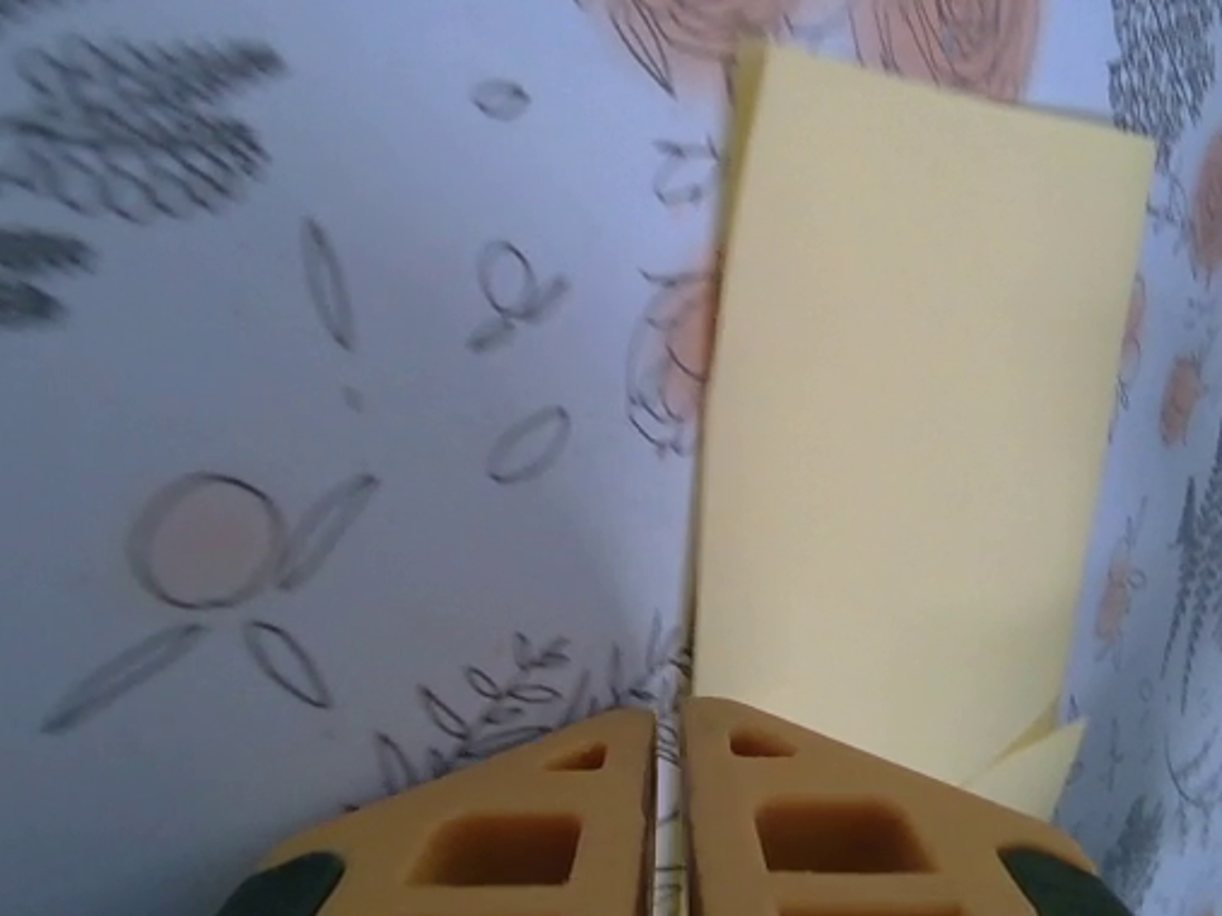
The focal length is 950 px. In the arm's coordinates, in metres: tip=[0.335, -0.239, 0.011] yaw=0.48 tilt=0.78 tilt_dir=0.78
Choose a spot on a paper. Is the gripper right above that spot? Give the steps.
Paper: pixel (933, 244)
Going straight down, the gripper lands at: (644, 735)
Offset right in the image ≈ 0.049 m
Offset up in the image ≈ 0.046 m
Image right, in the arm's axes = (cos(yaw), sin(yaw)) = (cos(0.48), sin(0.48)) = (0.887, 0.462)
Image up, in the arm's axes = (-sin(yaw), cos(yaw)) = (-0.462, 0.887)
Move = offset right × image right + offset up × image up = 0.049 × (0.887, 0.462) + 0.046 × (-0.462, 0.887) = (0.022, 0.063) m
New position = tip + move = (0.335, -0.239) + (0.022, 0.063) = (0.357, -0.176) m
Length of the move = √(0.022² + 0.063²) = 0.067 m
Lined up (within 0.02 m)? 0.067 ≥ 0.02, so no
